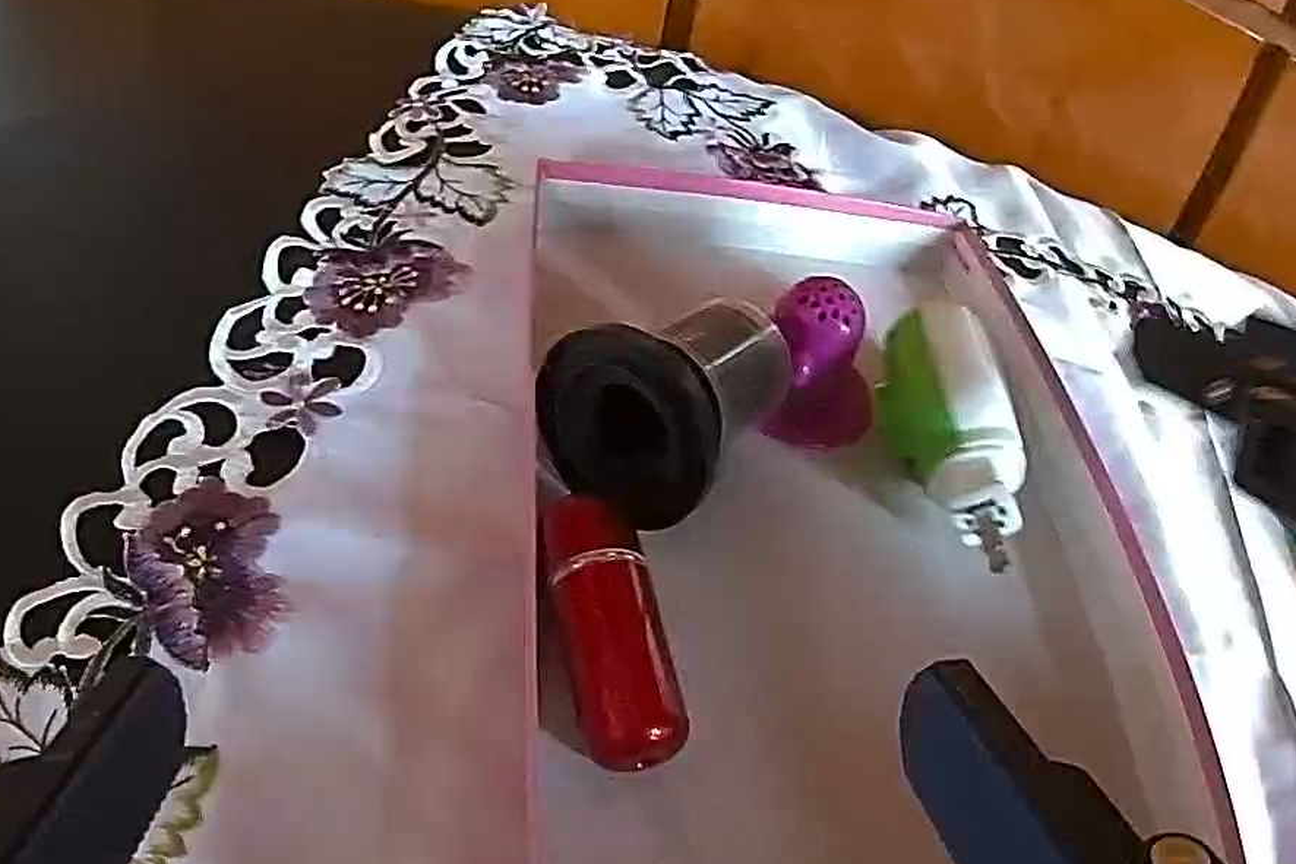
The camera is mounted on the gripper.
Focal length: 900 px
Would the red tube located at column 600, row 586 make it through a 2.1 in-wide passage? yes
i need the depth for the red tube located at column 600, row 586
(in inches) Looks like 8.5 in.
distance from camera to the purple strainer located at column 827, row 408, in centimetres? Roughly 28.9 cm from the viewpoint.
